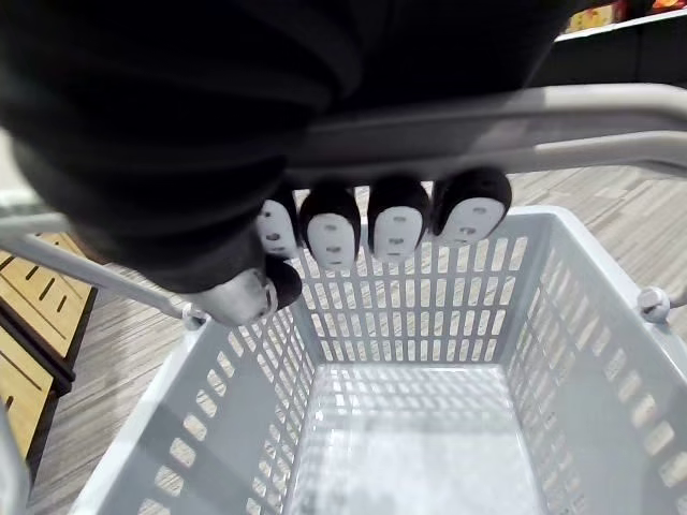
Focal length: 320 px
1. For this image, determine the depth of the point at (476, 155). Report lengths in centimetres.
7.3 centimetres.
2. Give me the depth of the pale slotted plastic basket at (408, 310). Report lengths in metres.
0.337 metres.
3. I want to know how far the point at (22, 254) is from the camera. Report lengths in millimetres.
155 millimetres.
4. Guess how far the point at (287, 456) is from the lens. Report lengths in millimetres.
311 millimetres.
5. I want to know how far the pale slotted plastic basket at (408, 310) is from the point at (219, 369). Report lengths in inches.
7.6 inches.
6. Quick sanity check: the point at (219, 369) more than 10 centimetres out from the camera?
Yes.
